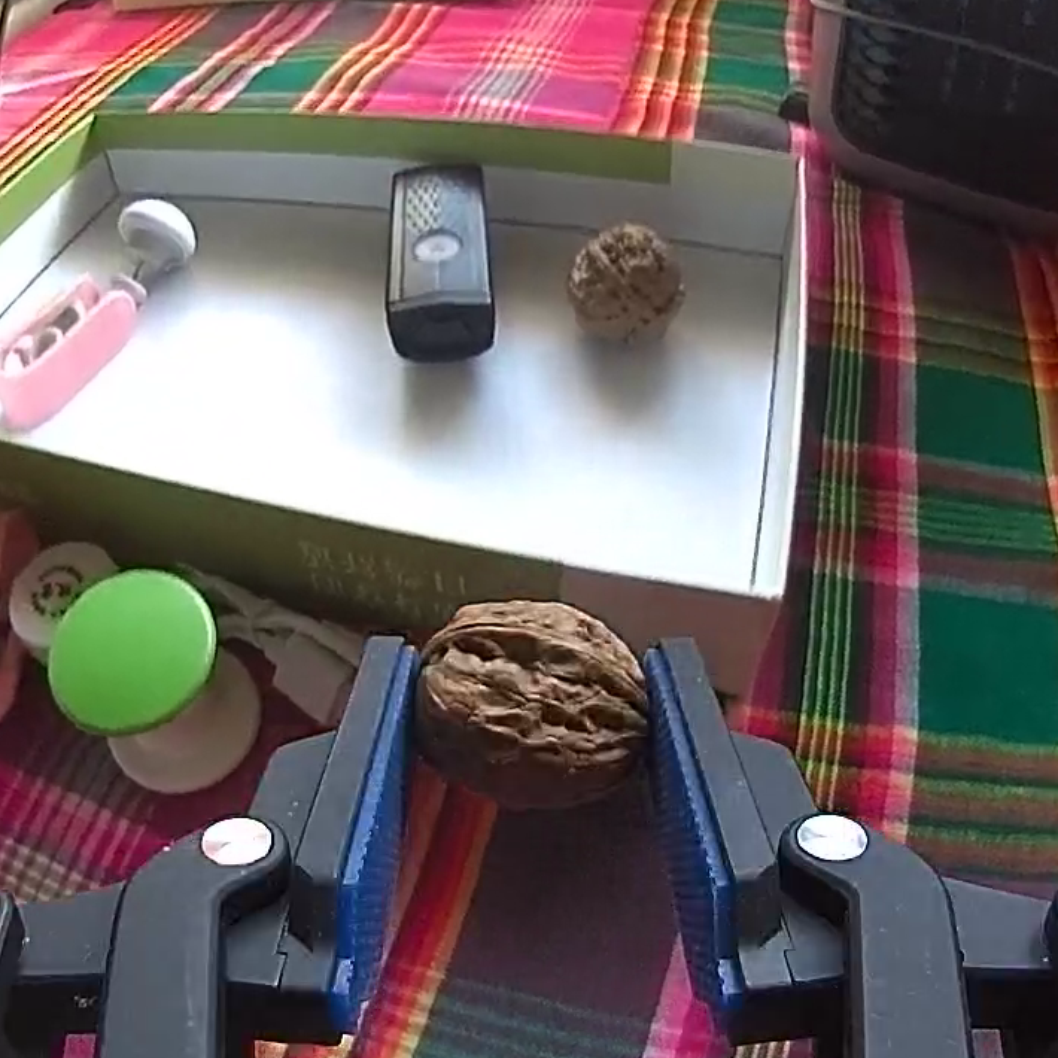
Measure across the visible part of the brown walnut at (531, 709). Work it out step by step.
Physical size ≈ 2.6 cm
Endpoints: (531, 599), (531, 809)
Apparent size = 809 - 599 = 210 px
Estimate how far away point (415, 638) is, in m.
0.18
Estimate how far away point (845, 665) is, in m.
0.17
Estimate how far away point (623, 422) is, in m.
0.22
